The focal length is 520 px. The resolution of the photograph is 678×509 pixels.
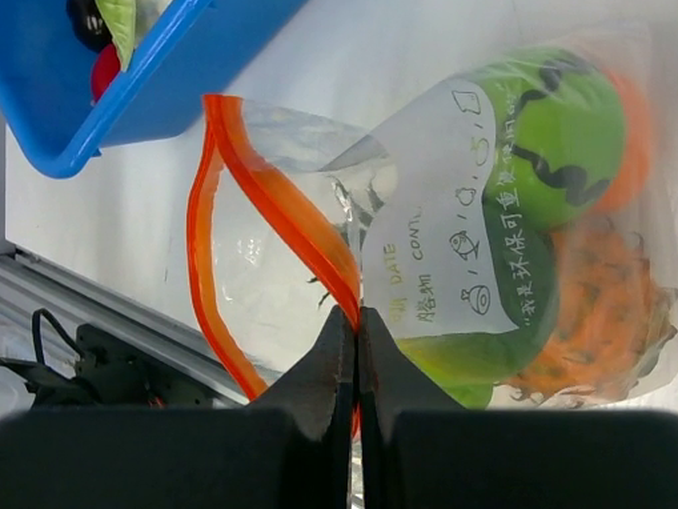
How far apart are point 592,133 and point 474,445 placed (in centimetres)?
22.2

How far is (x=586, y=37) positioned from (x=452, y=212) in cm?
19.4

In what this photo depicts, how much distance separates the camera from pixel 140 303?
0.56m

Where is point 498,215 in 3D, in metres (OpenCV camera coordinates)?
(0.061, -0.015, 0.195)

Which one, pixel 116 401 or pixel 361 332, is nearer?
pixel 361 332

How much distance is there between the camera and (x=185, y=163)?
490 millimetres

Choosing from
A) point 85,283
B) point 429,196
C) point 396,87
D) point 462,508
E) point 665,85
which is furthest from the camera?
point 85,283

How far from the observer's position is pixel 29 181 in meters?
0.62

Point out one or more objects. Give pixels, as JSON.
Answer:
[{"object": "orange-red zipper", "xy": [200, 231]}]

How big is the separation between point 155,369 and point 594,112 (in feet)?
1.57

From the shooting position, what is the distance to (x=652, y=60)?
0.29 metres

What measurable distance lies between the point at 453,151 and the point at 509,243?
1.61 inches

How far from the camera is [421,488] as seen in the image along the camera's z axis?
3.2 centimetres

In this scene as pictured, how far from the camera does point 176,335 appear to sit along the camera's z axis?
0.54 meters

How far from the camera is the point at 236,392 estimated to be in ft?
1.64

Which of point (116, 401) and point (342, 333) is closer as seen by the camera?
point (342, 333)

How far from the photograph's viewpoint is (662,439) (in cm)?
3.2

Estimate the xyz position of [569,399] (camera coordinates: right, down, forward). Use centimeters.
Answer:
(10.5, 6.6, 23.4)
